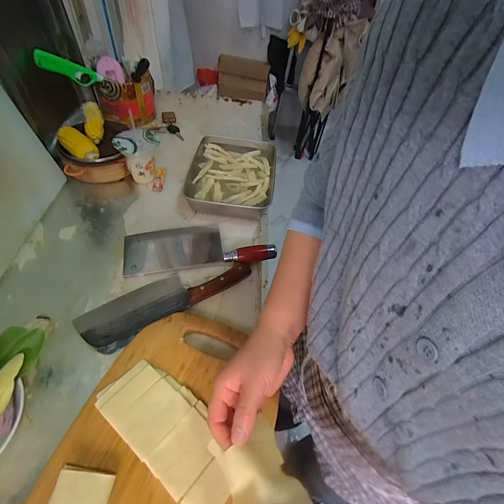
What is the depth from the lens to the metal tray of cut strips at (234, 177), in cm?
70.4
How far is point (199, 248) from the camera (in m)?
0.575
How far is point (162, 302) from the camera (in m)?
0.503
